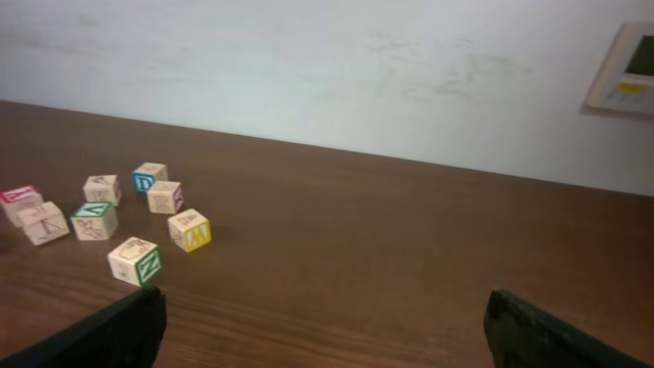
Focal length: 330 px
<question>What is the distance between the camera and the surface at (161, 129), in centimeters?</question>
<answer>Looks like 65.0 cm.</answer>
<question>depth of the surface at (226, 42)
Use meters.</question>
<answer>The surface at (226, 42) sits about 0.584 m away.</answer>
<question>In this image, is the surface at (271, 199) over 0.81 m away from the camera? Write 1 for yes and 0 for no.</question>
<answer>0</answer>
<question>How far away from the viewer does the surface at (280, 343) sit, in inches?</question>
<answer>Maybe 10.8 in.</answer>
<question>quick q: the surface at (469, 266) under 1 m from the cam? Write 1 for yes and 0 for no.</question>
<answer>1</answer>
